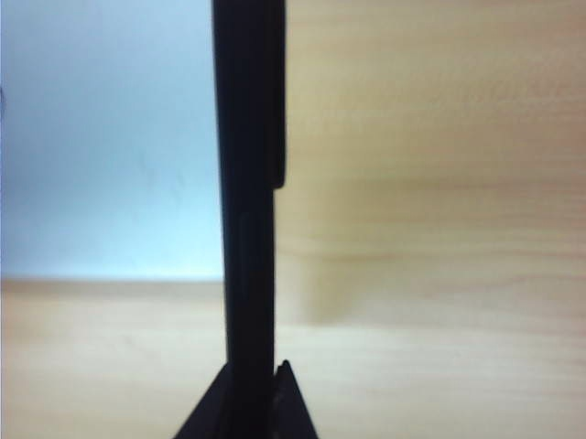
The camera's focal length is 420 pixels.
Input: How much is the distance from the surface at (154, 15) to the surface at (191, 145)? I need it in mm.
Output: That's roughly 75 mm.
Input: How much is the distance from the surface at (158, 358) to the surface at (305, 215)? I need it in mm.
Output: That's roughly 128 mm.
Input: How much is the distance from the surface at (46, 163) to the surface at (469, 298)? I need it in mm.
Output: That's roughly 251 mm.
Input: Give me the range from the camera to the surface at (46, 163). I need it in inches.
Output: 9.7 in, roughly.
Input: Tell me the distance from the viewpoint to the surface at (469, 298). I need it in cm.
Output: 21.8 cm or so.
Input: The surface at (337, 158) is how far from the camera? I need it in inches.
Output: Roughly 9.1 in.
